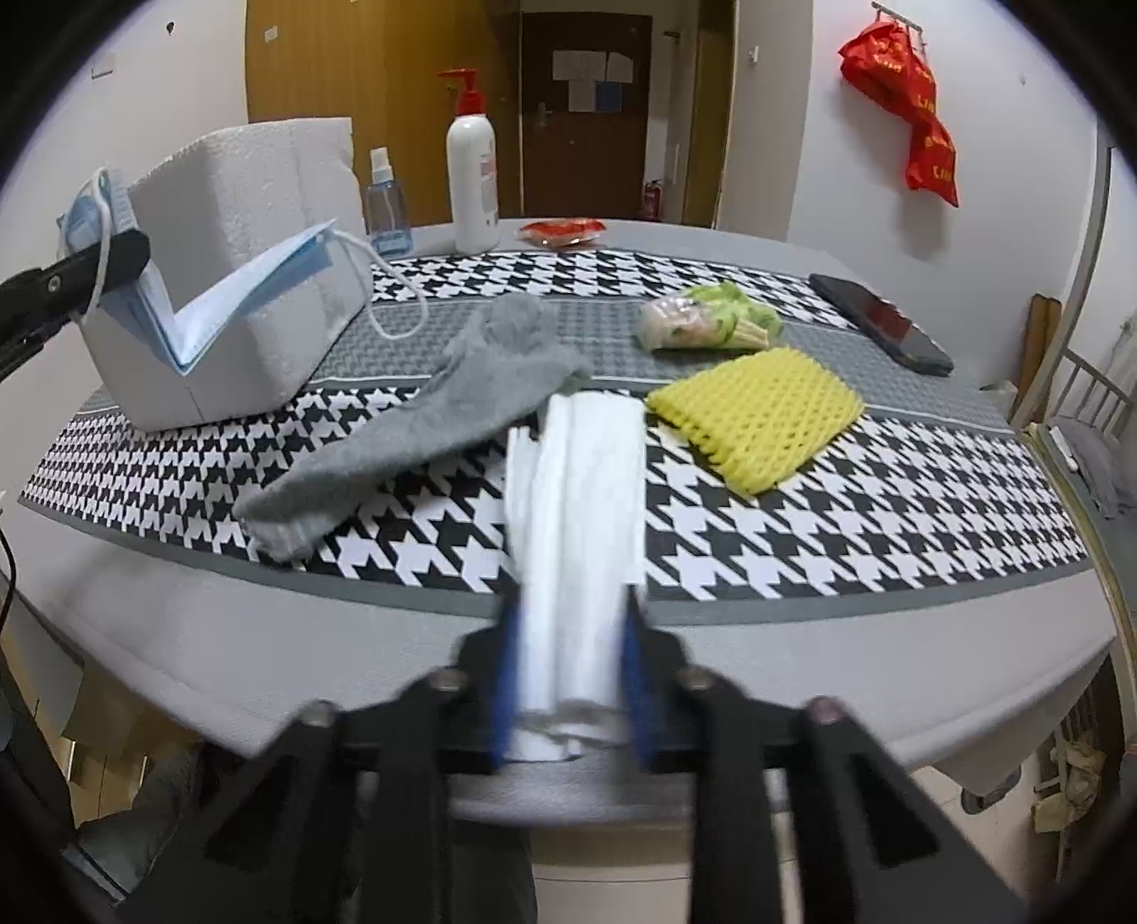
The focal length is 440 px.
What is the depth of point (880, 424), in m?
0.205
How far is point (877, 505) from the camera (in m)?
0.163
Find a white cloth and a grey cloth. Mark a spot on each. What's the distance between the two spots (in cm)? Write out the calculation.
White cloth: at (574, 489), depth ≈ 13.7 cm
Grey cloth: at (499, 370), depth ≈ 18.6 cm
Gap across the image ≈ 6.1 cm
Depth gap = 18.6 - 13.7 = 4.9 cm
Distance = sqrt(gap across the image^2 + depth gap^2) = sqrt(6.1^2 + 4.9^2) = 7.8 cm
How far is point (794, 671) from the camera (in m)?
0.116
